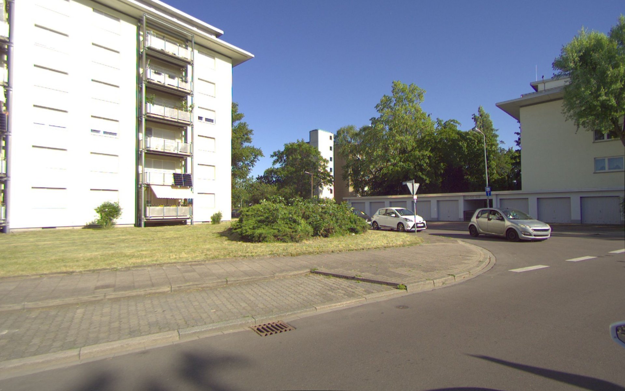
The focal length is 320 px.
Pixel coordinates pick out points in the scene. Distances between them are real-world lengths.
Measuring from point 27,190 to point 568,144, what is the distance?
4593 cm

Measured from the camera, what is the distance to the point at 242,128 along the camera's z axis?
235ft

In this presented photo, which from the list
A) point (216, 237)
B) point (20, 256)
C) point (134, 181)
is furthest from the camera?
point (134, 181)

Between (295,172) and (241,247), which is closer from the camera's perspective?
(241,247)

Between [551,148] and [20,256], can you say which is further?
[551,148]

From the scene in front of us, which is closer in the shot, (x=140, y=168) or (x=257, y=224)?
(x=257, y=224)

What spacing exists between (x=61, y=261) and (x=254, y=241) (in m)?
5.57

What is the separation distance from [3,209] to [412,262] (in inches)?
988

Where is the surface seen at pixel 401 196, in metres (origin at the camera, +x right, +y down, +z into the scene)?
(10.24, -0.10, 37.70)

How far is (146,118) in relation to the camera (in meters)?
27.8

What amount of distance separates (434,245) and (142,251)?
9.23 meters

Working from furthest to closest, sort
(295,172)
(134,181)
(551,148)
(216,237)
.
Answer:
(295,172) → (551,148) → (134,181) → (216,237)

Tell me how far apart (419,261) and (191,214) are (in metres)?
27.1

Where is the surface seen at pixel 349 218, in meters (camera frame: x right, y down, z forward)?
(1.61, 0.92, 14.99)

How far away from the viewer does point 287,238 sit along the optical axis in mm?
11647

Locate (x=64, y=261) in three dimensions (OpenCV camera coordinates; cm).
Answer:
(-559, 137, 717)

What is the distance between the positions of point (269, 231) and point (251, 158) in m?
62.0

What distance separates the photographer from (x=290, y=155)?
63261 millimetres

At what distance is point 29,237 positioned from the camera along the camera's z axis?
13058 millimetres

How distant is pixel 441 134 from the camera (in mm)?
38610

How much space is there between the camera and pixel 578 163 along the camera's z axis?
1218 inches

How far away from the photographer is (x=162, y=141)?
27.5 metres

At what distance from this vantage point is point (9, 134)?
21.4 meters
